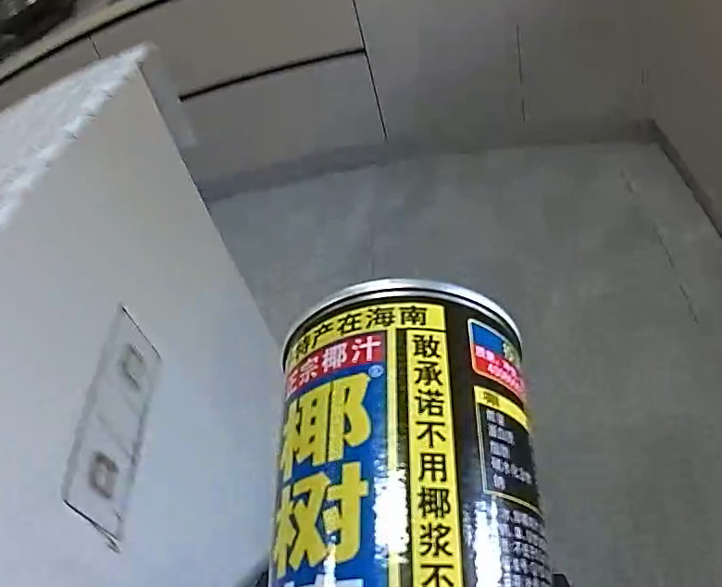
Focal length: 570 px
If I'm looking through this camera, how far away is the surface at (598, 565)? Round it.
I'd estimate 34 in.
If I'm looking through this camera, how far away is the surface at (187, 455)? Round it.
I'd estimate 21 in.
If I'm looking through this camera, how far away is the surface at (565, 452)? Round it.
I'd estimate 41 in.
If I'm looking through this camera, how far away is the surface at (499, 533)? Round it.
I'd estimate 3 in.
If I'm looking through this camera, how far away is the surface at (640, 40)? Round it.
I'd estimate 58 in.
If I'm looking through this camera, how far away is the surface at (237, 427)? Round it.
I'd estimate 26 in.
